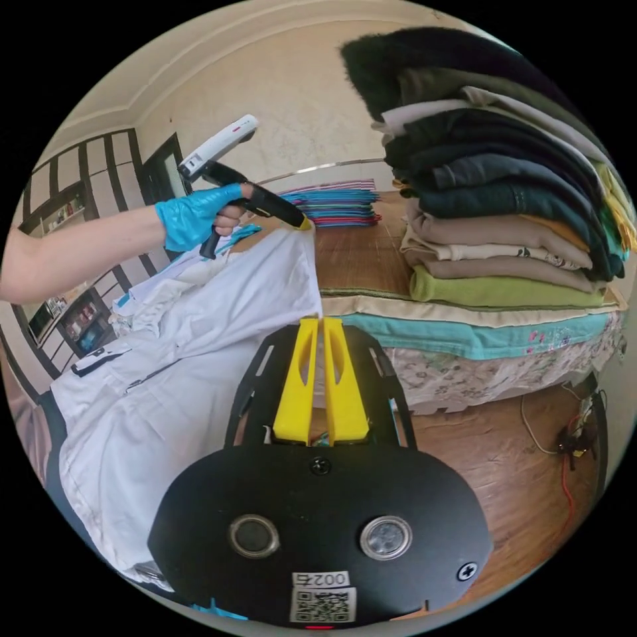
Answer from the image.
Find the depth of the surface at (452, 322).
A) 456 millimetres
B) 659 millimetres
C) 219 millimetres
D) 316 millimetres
C
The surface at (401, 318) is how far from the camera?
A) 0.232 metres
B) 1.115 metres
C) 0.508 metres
A
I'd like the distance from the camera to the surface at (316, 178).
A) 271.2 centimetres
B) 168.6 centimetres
B
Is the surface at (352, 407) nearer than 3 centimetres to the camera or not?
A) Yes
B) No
B
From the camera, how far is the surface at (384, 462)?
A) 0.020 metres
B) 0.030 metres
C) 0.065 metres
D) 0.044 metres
D
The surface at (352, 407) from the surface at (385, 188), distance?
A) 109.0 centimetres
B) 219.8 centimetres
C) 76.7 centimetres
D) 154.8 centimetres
B
